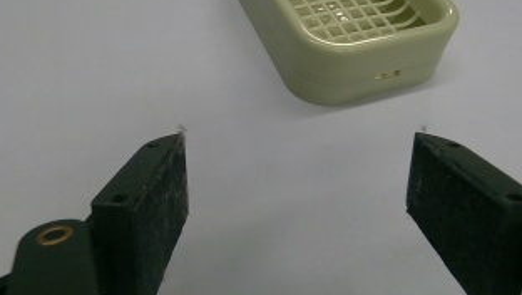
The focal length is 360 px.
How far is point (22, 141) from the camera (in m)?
0.155
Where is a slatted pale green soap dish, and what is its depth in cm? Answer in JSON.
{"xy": [350, 15], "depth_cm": 19.0}
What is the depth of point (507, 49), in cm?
20.8
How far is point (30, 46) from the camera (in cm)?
19.0
